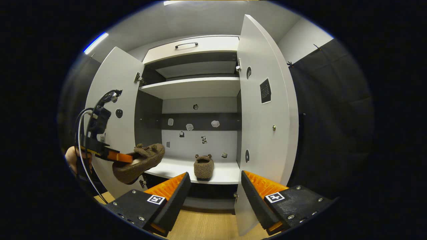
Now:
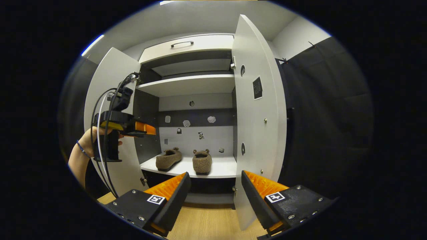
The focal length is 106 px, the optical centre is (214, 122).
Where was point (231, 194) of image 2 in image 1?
[232, 200]
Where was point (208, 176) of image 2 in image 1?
[209, 181]
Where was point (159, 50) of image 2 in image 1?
[163, 51]
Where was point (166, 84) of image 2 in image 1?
[170, 86]
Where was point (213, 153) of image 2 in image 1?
[216, 158]
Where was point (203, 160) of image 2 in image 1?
[205, 166]
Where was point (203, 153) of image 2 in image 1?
[205, 158]
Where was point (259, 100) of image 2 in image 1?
[267, 104]
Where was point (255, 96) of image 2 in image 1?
[263, 100]
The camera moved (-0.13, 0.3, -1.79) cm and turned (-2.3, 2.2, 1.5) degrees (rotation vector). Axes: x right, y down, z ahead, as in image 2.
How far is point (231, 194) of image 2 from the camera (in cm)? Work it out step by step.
Same point in image 1: (232, 200)
Lens distortion: too large to triangulate
Estimated depth ≈ 45.8 cm
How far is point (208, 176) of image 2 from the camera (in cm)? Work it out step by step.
Same point in image 1: (209, 181)
Lens distortion: too large to triangulate
Estimated depth ≈ 39.7 cm
